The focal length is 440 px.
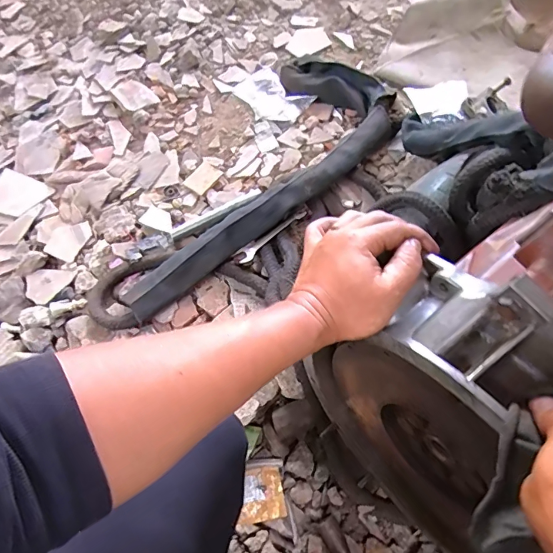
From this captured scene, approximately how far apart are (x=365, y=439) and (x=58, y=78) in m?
0.949

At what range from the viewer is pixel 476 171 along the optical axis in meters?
0.592

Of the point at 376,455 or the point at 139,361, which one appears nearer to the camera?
the point at 139,361

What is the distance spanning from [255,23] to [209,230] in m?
0.573

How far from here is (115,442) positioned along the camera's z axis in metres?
0.212

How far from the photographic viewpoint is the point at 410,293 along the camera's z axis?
35.2cm

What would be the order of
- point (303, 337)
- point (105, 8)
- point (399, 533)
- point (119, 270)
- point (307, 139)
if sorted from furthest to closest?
1. point (105, 8)
2. point (307, 139)
3. point (119, 270)
4. point (399, 533)
5. point (303, 337)

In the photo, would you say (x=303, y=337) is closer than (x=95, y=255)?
Yes

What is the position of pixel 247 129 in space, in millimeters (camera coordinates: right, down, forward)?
(-60, -304, 902)

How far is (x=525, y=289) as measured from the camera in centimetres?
28.4

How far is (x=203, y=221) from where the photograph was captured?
2.604ft

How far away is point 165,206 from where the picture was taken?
832mm

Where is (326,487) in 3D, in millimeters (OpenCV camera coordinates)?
(75, 319, 660)

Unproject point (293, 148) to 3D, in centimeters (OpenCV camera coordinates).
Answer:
(3.5, -25.8, 88.4)

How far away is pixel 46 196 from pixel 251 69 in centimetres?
50.4

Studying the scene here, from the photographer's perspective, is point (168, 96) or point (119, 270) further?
point (168, 96)

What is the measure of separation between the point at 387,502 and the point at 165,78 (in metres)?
0.907

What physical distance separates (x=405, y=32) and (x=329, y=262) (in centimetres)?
86.0

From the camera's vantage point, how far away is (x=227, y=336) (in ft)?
0.919

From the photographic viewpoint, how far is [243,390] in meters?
0.284

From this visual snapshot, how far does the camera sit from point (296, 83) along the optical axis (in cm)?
91.3

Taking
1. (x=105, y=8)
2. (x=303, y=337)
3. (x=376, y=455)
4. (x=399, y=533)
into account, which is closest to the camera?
(x=303, y=337)

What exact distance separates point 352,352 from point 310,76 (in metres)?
0.670
